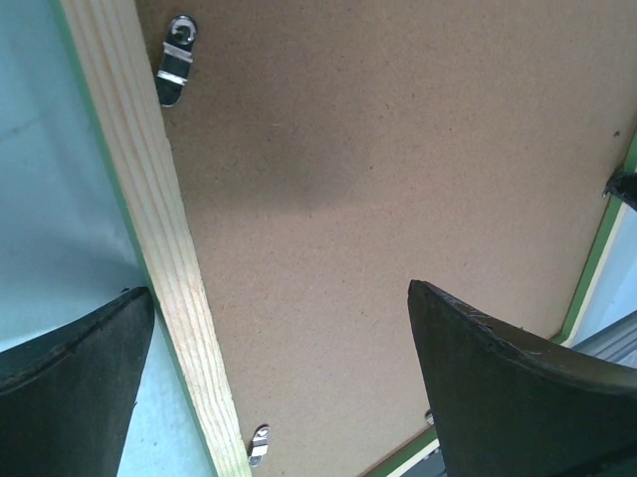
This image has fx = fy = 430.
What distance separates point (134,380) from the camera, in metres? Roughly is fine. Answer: That's 0.12 m.
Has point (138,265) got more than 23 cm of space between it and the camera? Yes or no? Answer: No
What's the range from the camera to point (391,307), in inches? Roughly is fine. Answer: The camera is 9 in from point (391,307).
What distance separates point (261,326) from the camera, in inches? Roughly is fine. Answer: That's 7 in.
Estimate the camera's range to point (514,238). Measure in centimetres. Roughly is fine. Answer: Point (514,238) sits about 27 cm away.
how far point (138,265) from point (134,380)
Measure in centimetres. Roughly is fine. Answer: My estimate is 4 cm.
